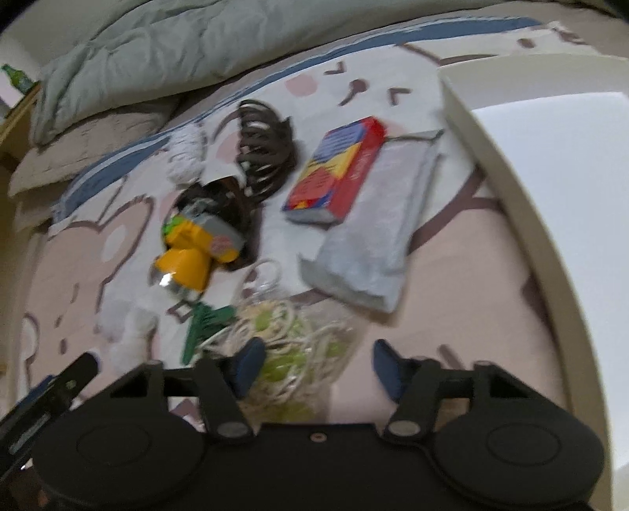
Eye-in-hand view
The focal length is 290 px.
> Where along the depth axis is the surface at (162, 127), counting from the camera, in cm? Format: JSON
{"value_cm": 47.5}
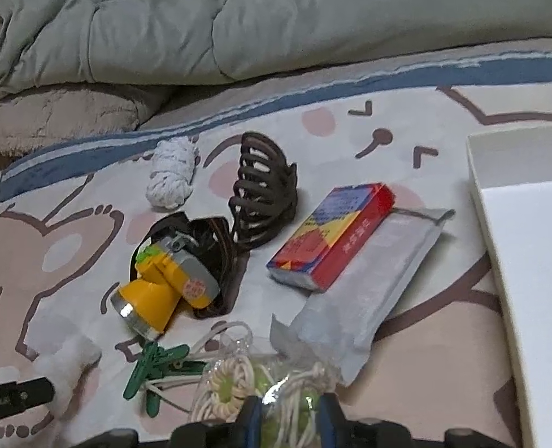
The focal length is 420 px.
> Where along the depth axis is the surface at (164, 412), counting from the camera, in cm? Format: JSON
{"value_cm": 25.7}
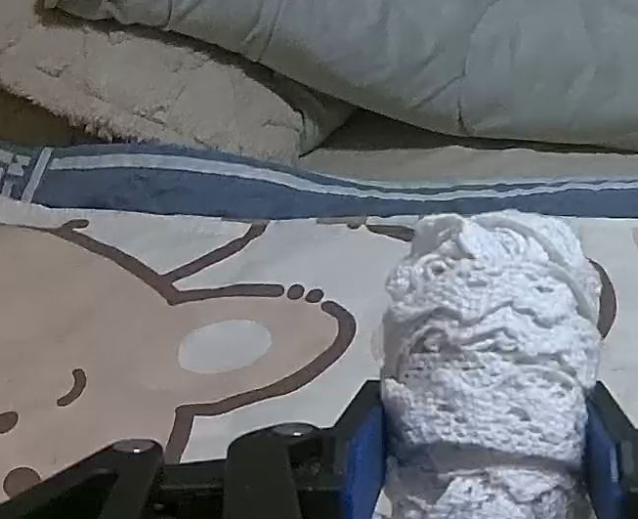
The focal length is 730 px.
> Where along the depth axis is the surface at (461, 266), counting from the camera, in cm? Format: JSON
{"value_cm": 13.0}
